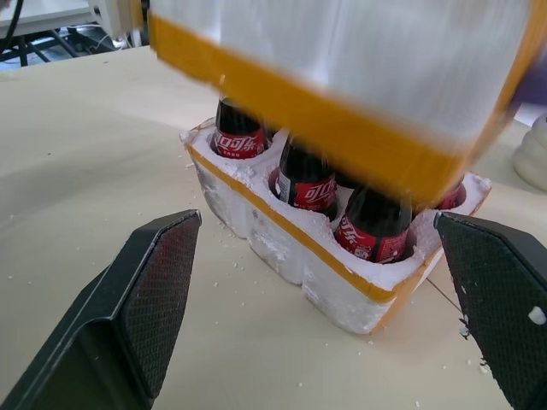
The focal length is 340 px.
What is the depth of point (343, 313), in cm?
27.1
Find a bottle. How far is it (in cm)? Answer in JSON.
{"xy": [371, 231], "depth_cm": 23.3}
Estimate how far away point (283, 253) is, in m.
0.305
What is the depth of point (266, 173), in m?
0.309
